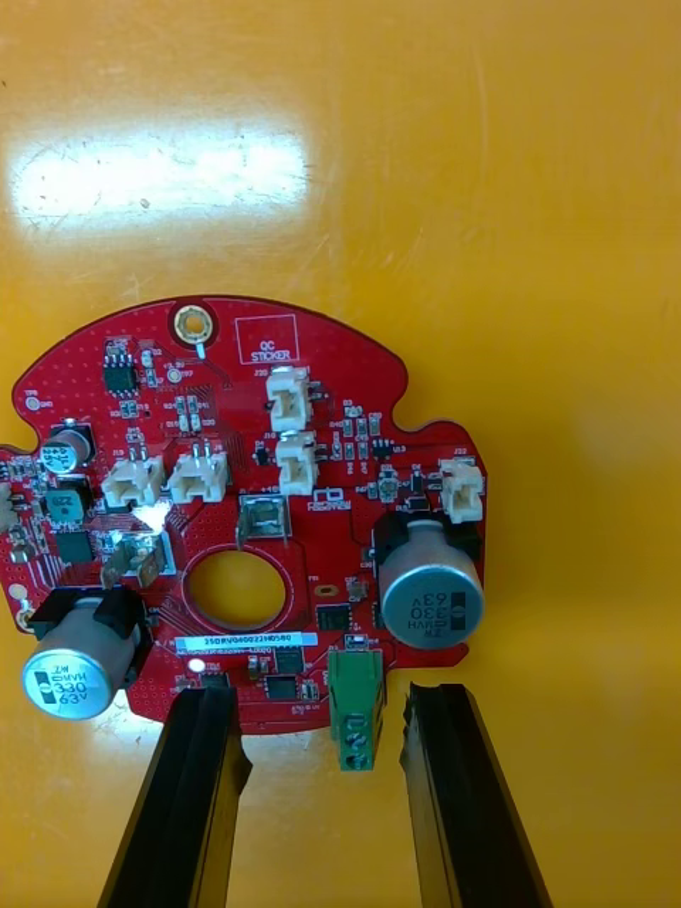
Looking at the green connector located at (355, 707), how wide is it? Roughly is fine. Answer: 10 mm
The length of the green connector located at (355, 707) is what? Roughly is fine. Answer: 21 mm
